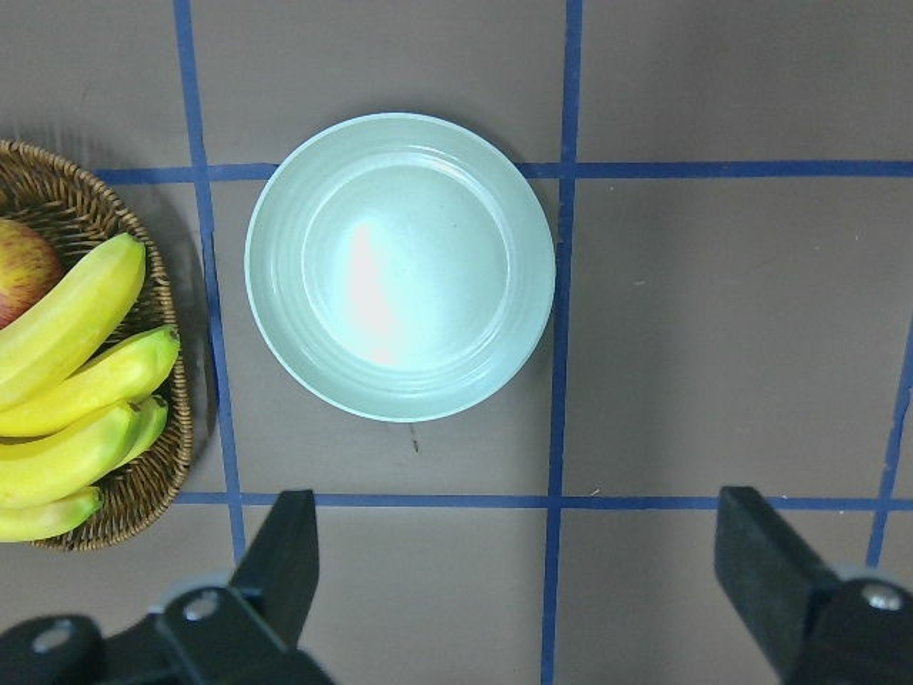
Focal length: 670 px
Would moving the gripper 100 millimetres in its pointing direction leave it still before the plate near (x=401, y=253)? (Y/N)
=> Y
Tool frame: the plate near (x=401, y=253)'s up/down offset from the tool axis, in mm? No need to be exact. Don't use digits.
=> up: thirty-seven millimetres
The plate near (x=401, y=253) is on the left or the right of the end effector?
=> left
